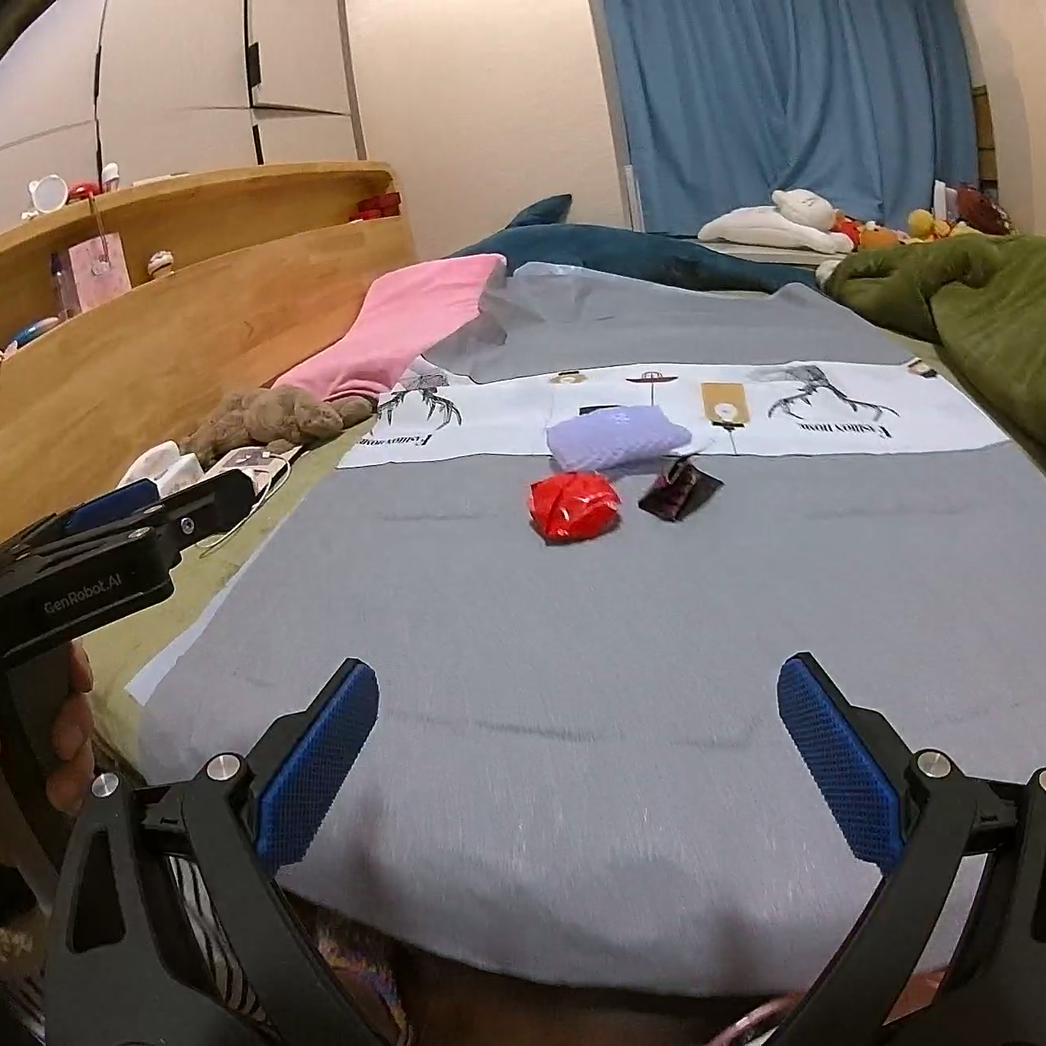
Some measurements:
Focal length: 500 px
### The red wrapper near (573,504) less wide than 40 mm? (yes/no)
No.

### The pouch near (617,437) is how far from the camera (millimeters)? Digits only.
480

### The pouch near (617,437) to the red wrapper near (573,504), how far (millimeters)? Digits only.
96

